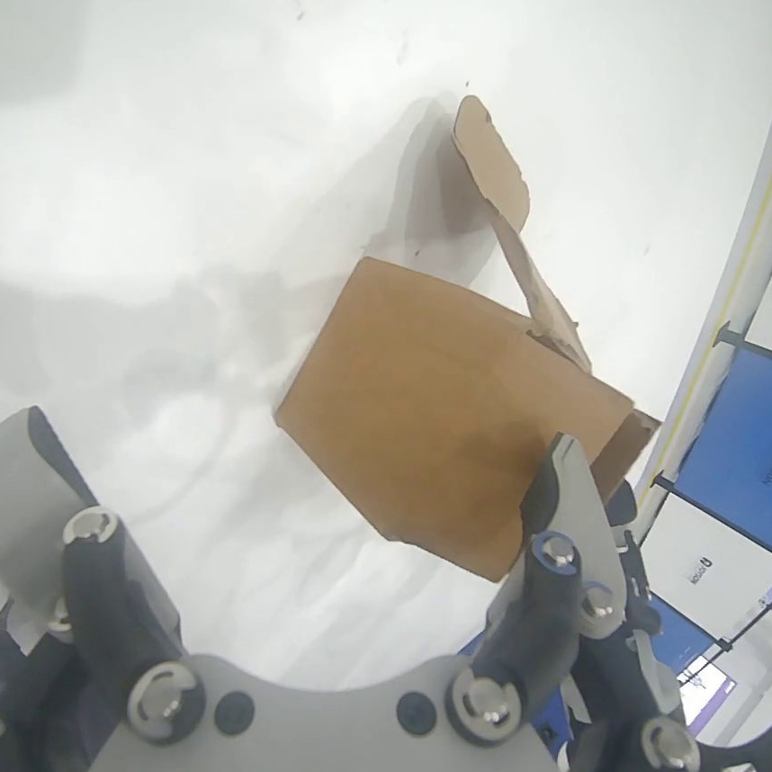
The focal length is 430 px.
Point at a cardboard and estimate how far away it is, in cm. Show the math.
Position in the image: (431, 400)
Endpoints: (355, 269), (639, 452)
Size in pixels = √((639 - 355)² + (452 - 269)²) = 338 px
Actual size ≈ 12.5 cm
Depth = focal length · actual size / size in pixels = 430 · 12.5 / 338 = 15.9 cm
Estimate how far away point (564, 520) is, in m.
0.096
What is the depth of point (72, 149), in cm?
11.2
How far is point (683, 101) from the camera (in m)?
0.249
